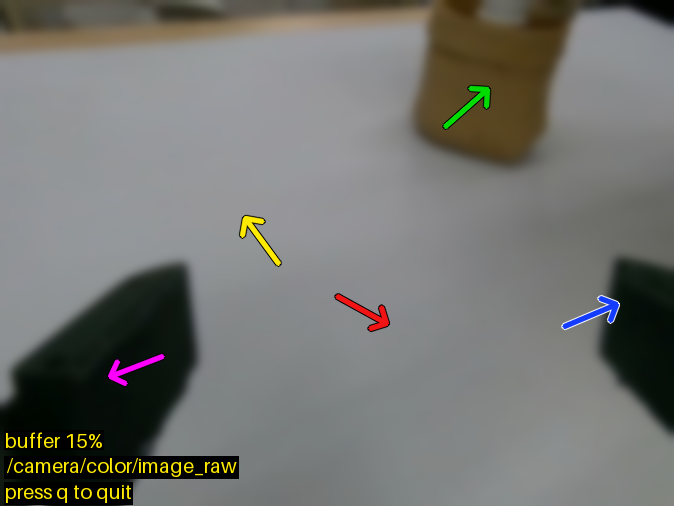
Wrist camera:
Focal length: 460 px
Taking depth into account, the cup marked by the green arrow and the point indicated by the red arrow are 148 mm apart.
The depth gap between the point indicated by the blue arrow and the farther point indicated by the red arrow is 103 mm.
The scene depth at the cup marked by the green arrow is 250 mm.
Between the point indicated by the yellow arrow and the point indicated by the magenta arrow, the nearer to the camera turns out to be the point indicated by the magenta arrow.
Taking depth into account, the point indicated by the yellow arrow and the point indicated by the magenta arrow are 165 mm apart.
